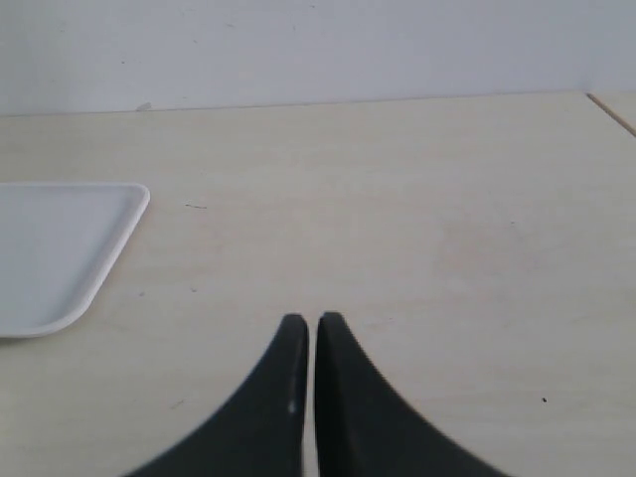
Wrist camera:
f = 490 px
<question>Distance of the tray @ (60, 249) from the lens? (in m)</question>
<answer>0.428</answer>
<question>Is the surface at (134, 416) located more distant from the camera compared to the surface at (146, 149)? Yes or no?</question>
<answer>No.</answer>
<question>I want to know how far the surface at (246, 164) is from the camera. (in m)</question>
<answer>0.547</answer>
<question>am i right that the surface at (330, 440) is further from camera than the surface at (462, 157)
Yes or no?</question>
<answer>No.</answer>
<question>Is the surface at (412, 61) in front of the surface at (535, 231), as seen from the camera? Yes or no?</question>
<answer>No.</answer>
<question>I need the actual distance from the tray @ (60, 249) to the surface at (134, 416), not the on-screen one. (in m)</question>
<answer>0.197</answer>
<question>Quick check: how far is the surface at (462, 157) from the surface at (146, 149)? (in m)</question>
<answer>0.367</answer>
